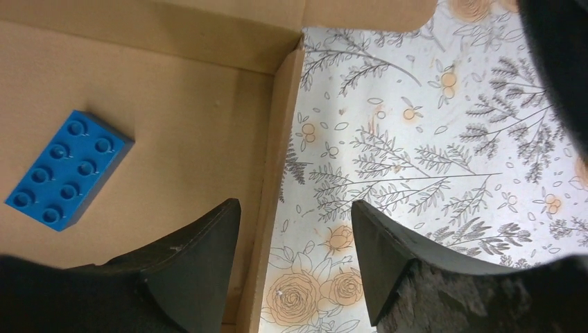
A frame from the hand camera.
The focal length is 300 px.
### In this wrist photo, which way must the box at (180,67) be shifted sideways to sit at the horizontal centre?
Right

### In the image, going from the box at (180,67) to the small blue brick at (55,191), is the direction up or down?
Down

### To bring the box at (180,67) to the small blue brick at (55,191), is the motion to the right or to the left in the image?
Left

